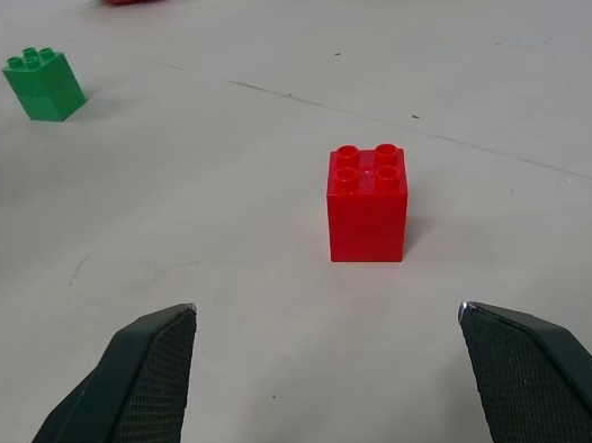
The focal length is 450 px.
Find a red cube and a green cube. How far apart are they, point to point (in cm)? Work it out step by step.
Red cube: pixel (367, 191), depth ≈ 16.4 cm
Green cube: pixel (42, 79), depth ≈ 30.2 cm
Offset in the image plane ≈ 22.2 cm
Depth offset = 30.2 - 16.4 = 13.8 cm
Straight-line distance = √(offset in the image plane² + depth offset²) = √(22.2² + 13.8²) = 26.1 cm
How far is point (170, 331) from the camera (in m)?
0.083
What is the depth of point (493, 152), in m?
0.227
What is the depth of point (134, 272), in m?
0.199
